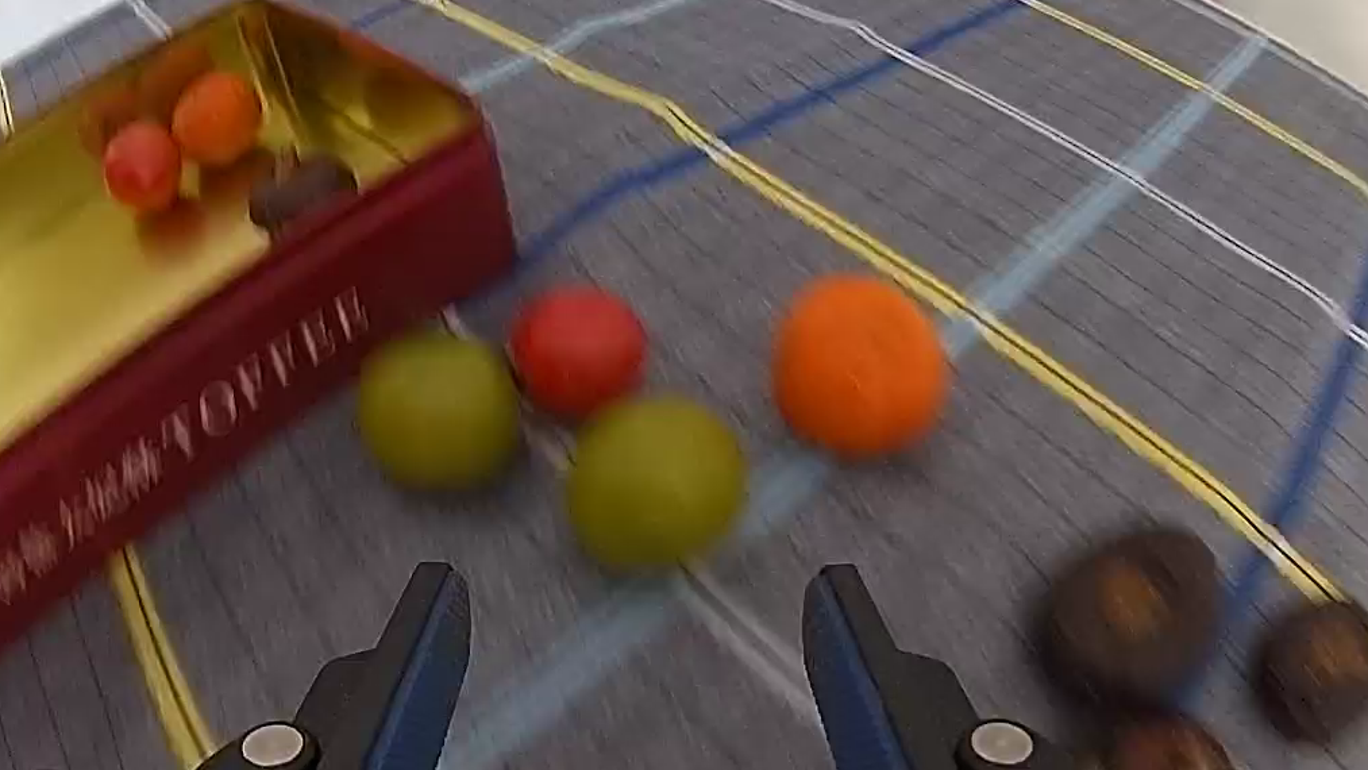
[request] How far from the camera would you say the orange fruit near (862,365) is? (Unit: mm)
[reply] About 171 mm.
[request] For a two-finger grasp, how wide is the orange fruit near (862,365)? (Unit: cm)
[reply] 3.9 cm wide.
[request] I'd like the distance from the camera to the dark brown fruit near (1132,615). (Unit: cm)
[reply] About 13.1 cm from the camera.
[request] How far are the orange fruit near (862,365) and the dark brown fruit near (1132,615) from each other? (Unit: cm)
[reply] Best guess: 7.6 cm.
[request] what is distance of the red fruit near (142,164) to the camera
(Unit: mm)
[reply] The depth is 256 mm.
